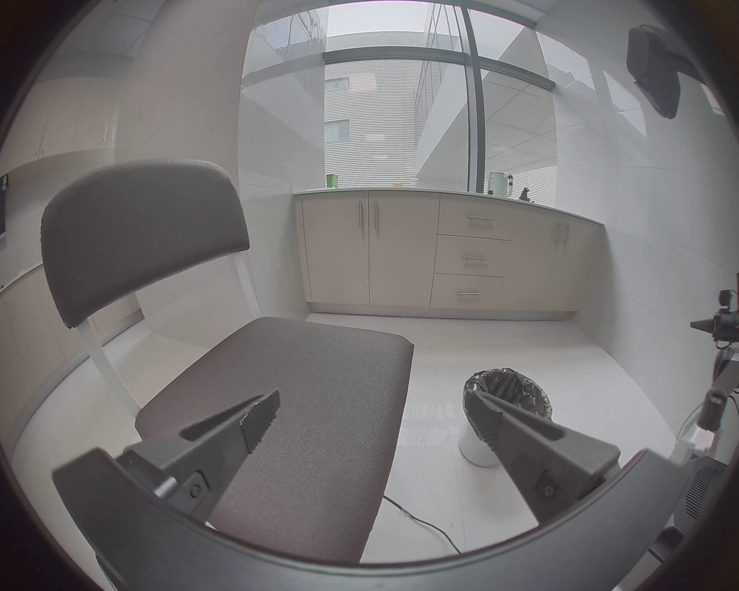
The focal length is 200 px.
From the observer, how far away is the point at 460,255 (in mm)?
1053

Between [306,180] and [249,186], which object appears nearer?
[249,186]

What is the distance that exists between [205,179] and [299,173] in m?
0.881

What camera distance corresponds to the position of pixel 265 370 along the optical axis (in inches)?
11.00

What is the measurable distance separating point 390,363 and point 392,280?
88.6 cm

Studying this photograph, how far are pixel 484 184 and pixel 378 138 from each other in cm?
91.5

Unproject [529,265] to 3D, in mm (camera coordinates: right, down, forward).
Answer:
(984, -190, 1010)

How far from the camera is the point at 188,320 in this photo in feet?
2.931

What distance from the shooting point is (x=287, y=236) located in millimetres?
975

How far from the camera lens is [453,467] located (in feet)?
1.533

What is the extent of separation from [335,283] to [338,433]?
105.3 cm

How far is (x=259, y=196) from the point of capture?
700mm

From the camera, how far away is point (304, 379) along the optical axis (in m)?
0.265

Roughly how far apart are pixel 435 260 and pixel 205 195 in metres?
1.050

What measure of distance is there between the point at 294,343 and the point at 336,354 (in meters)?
0.087

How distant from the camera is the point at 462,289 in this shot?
1134mm

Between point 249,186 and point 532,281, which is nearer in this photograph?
point 249,186

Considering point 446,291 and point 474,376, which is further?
point 446,291

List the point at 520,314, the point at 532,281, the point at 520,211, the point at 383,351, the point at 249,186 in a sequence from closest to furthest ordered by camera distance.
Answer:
1. the point at 383,351
2. the point at 249,186
3. the point at 520,211
4. the point at 532,281
5. the point at 520,314

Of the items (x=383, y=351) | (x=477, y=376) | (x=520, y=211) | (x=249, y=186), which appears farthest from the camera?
(x=520, y=211)

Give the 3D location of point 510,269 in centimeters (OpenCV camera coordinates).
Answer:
(84.9, -15.9, 104.3)

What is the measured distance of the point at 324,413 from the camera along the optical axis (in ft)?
0.708

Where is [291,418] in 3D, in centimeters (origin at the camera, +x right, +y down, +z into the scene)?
(-9.2, 14.5, 20.6)
